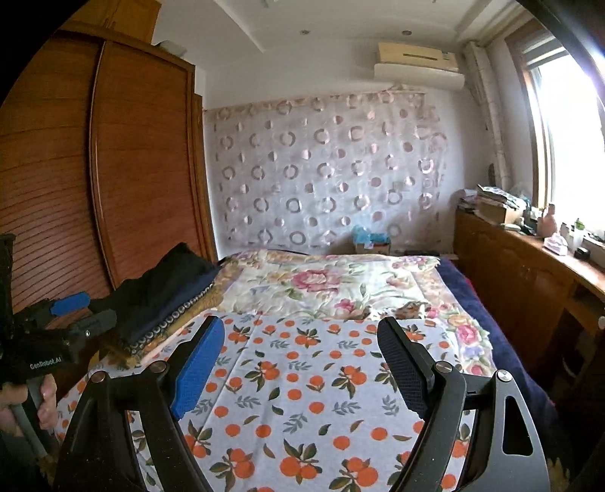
[INFO] the orange-print cloth at (303, 382) depth: 0.4 m.
[INFO] the spot at pixel (500, 297) depth from viewpoint: 1.3 m.
[INFO] dist the orange-print cloth at (303, 382) to the spot at pixel (414, 250): 2.0 m.
[INFO] the spot at pixel (351, 57) distance from viewpoint: 1.5 m.
[INFO] further back: the spot at pixel (267, 346) or the spot at pixel (370, 99): The spot at pixel (370, 99).
[INFO] the spot at pixel (370, 99) to the spot at pixel (267, 346) straight line: 2.1 m.
[INFO] the spot at pixel (226, 58) / the spot at pixel (351, 57) distance: 1.2 m.
[INFO] distance camera to the spot at pixel (226, 58): 1.6 m.
